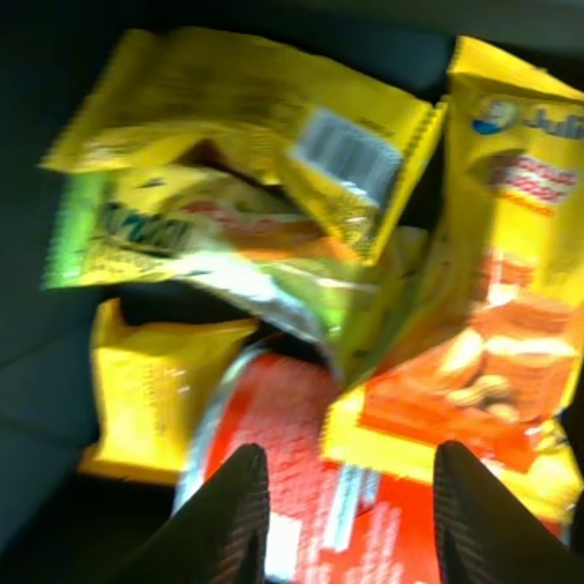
Input: Would the test x < width / 2 evaluate to true for the yellow packet at (x=161, y=359)?
Output: yes
Input: On which side of the green packet at (x=172, y=221), left or right as the camera sees it, should a brace go so it doesn't tip when the gripper pushes it sideways?
Output: left
Input: Would the green packet at (x=172, y=221) be in the half of this photo touching the neighbouring image if the neighbour went on the right?
Output: no
Input: Scanning this photo from bottom to top, which do you reach first, the green packet at (x=172, y=221) or the yellow packet at (x=161, y=359)?
Output: the yellow packet
Input: If the robot shifts sideways to the camera's right, does it go toward or away from the yellow packet at (x=161, y=359)?
Output: away from
